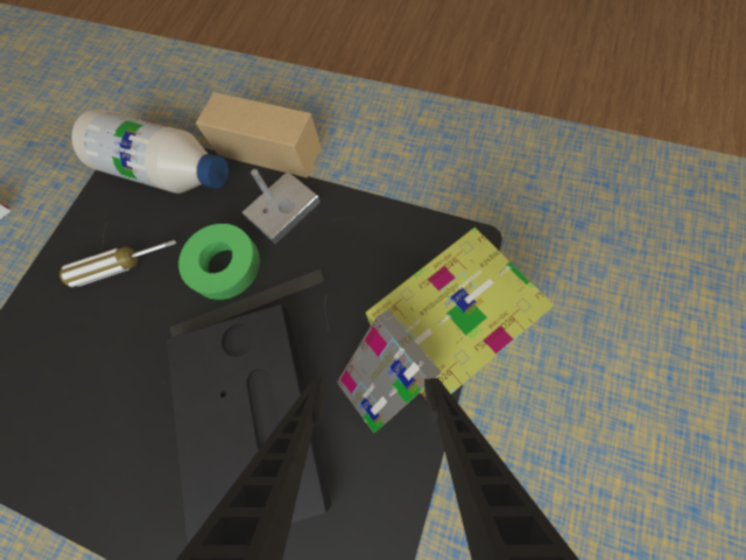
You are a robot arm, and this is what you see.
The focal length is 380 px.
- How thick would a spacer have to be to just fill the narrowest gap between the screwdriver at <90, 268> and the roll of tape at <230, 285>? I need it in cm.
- 1.6 centimetres
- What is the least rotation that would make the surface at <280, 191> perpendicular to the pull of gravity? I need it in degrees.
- 0°
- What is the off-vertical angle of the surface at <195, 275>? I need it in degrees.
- 89°
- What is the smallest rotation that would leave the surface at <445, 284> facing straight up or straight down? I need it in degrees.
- 0°
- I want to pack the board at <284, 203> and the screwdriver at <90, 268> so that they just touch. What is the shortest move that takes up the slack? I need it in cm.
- 6.8 centimetres
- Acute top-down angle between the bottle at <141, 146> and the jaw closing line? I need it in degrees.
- 20°
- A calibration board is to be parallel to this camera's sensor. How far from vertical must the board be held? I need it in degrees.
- 70°
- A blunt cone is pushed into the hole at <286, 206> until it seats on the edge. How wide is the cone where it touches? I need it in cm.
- 1.6 centimetres
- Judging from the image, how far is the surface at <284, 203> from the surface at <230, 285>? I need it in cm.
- 9.8 centimetres
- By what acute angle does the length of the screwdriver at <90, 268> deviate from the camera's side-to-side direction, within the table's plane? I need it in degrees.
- 19°
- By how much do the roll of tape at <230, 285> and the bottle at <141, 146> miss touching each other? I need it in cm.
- 3.7 centimetres
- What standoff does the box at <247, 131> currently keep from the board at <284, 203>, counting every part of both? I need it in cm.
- 0.5 centimetres
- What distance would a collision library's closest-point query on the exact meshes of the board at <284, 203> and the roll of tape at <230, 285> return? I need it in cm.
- 1.3 centimetres
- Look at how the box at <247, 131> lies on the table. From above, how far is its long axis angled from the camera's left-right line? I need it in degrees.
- 19°
